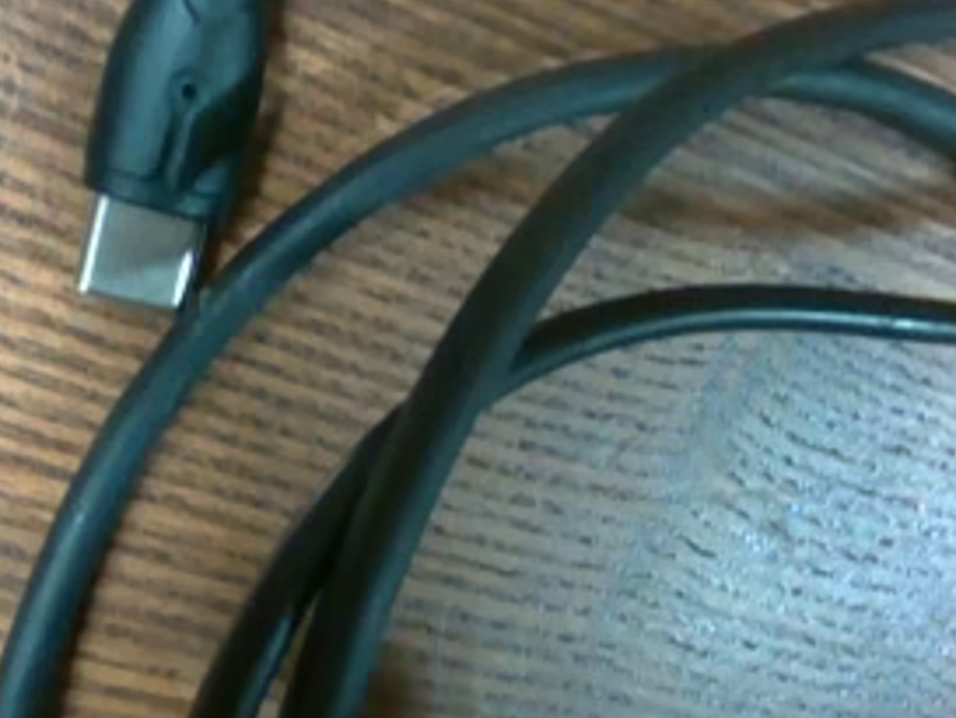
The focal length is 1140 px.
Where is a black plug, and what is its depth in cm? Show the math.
Pixel: (183, 71)
Endpoints: (102, 80), (252, 113)
Span in pixels = sqrt((252 - 102)^2 + (113 - 80)^2) = 154 px
True span ≈ 1.0 cm
Distance from the camera = focal length * true span / span in pixels = 1140 * 1.0 / 154 = 7.4 cm
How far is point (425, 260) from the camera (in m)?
0.091
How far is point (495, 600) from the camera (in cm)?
10.1
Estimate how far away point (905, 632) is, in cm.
11.6
